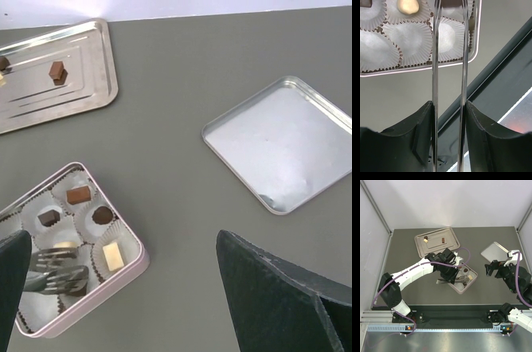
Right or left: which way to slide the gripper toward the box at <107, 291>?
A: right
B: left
B
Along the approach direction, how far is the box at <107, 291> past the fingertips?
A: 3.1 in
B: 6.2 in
A
